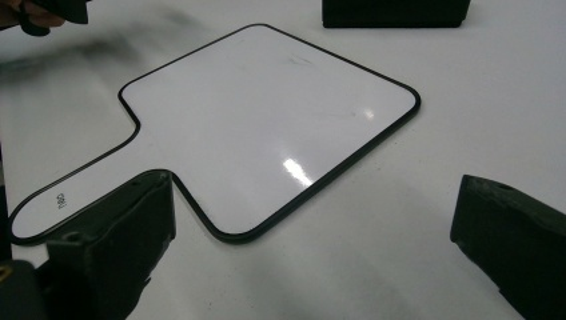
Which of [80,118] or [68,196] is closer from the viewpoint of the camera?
[68,196]

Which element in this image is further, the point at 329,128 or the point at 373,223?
the point at 329,128

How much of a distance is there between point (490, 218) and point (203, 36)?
0.316 meters

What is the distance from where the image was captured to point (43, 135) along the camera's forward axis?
0.238 metres

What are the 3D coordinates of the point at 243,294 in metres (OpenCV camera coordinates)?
(-0.018, 0.062, 0.133)

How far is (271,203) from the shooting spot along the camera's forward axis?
0.159 m

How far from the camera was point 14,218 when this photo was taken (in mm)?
177

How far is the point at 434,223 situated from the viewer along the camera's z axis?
0.141m

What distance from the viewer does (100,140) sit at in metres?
0.220

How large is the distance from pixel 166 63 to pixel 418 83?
232mm

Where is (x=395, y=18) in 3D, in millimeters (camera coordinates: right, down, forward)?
(102, -128, 261)

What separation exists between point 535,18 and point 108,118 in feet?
1.201

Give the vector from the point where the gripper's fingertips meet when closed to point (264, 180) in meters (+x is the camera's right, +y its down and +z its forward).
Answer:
(-0.019, 0.006, 0.058)

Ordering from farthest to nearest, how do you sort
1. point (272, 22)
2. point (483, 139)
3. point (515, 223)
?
point (272, 22) → point (483, 139) → point (515, 223)

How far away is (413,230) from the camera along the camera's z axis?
0.462 feet

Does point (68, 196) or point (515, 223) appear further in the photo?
point (68, 196)

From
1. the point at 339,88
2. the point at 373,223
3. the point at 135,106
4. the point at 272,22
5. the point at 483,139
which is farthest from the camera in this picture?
the point at 272,22

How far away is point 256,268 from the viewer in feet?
0.457

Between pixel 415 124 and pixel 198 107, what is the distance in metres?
0.157

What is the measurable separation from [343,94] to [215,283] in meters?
0.149

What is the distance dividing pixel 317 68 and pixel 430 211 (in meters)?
0.141

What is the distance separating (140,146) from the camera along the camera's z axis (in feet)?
0.675

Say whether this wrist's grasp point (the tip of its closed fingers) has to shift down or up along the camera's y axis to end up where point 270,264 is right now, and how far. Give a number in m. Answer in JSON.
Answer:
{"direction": "down", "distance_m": 0.044}

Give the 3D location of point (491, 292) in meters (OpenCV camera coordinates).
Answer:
(0.086, 0.055, 0.119)

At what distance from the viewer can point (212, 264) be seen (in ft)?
0.472

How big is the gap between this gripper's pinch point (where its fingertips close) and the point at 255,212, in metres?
0.055

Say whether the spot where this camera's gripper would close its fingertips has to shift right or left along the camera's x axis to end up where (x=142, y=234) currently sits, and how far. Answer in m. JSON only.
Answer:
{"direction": "left", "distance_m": 0.045}
